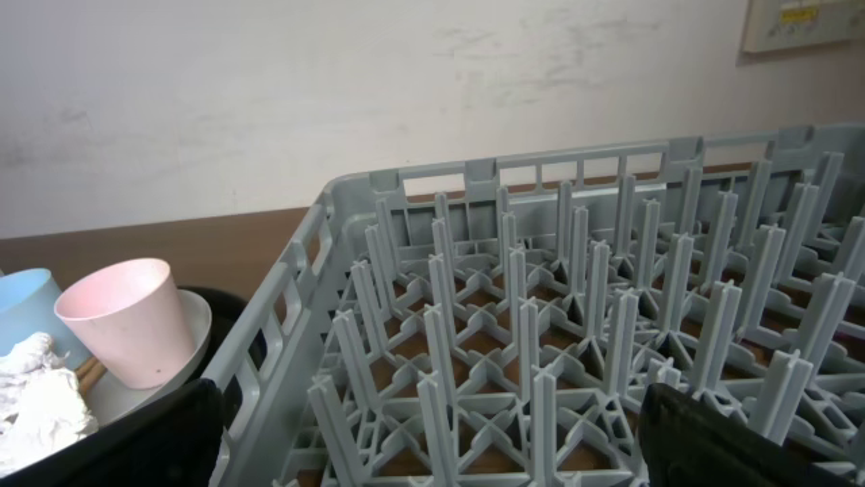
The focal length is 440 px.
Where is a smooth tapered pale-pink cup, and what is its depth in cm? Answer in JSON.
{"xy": [152, 353], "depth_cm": 33.1}
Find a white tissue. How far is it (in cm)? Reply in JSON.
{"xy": [46, 418], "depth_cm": 26.6}
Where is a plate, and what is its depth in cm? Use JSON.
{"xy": [112, 399], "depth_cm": 34.4}
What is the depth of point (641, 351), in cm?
29.4
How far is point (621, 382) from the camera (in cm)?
26.7
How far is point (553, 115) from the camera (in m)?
0.564
